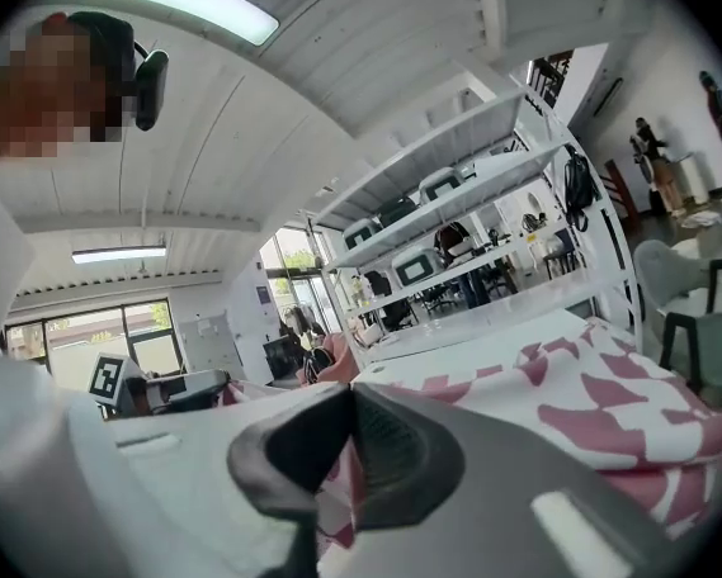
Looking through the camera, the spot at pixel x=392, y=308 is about 263 centimeters away.
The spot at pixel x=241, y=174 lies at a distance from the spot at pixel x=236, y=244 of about 167 centimeters.
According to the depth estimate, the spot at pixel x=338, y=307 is 146 centimeters from the camera.
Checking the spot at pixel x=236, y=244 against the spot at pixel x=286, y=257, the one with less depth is the spot at pixel x=236, y=244.
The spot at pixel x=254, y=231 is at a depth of 275 centimeters.
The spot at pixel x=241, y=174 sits 182 centimeters from the camera.
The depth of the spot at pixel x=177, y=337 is 265 centimeters.
